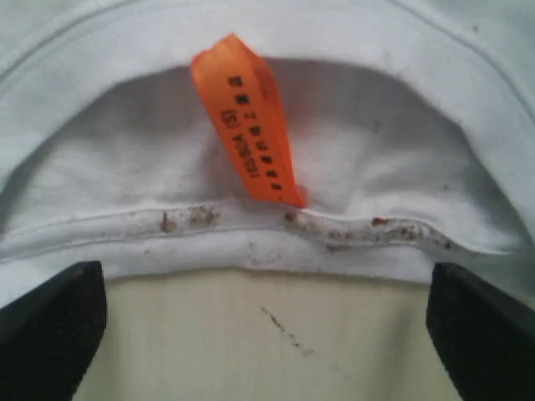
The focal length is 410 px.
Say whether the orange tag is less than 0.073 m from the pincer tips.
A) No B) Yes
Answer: B
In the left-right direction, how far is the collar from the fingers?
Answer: left: 0.006 m
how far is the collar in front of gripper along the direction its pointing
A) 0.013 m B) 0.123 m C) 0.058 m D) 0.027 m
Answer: A
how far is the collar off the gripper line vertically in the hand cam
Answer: up: 0.012 m
